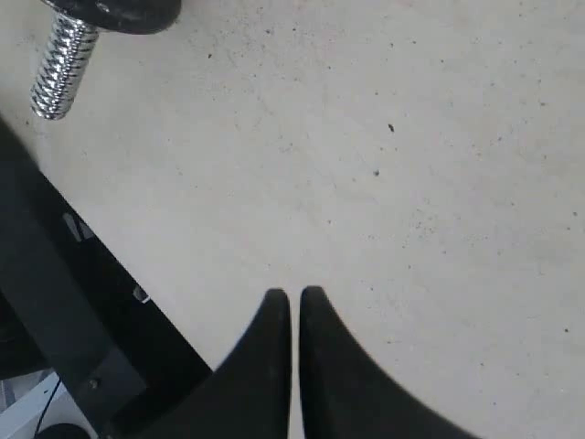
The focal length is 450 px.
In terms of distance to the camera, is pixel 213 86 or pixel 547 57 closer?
pixel 547 57

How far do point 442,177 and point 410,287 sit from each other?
0.177ft

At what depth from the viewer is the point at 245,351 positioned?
0.282 feet

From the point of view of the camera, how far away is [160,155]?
29.5cm

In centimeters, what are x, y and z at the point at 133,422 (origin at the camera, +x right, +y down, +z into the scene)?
(-10.7, 15.2, 31.2)

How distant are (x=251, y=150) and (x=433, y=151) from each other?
101 millimetres

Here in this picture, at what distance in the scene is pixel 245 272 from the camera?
0.268 meters

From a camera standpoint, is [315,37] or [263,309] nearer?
[263,309]

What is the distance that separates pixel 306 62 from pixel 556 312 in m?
0.158

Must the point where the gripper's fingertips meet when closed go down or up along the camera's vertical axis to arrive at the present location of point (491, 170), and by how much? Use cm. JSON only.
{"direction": "up", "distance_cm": 4.6}

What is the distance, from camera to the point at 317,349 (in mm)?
86

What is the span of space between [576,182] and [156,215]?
239 mm

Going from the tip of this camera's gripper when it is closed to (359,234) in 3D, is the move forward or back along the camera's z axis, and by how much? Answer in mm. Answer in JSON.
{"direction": "forward", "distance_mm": 104}

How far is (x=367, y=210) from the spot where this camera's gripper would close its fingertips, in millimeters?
110

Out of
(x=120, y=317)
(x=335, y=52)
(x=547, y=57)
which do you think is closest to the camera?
(x=547, y=57)

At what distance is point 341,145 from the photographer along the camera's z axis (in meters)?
0.224

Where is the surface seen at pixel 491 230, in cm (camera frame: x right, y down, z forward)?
(8.4, 1.3, 19.1)

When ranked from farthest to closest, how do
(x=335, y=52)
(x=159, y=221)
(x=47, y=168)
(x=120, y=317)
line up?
(x=120, y=317)
(x=47, y=168)
(x=159, y=221)
(x=335, y=52)

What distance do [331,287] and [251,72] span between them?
12.4 centimetres

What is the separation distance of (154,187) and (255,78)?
107 mm

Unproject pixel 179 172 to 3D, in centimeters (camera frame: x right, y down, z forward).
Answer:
(-7.1, -1.8, 28.8)

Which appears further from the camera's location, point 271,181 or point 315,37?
point 271,181

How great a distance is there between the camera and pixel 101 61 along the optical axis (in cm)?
31.5

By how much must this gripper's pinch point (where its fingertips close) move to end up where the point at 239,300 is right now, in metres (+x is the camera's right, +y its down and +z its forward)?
(-0.032, 0.027, 0.153)

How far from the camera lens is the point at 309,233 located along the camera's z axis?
24.0cm

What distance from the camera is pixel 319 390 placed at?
0.239 ft

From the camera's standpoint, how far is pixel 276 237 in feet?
0.828
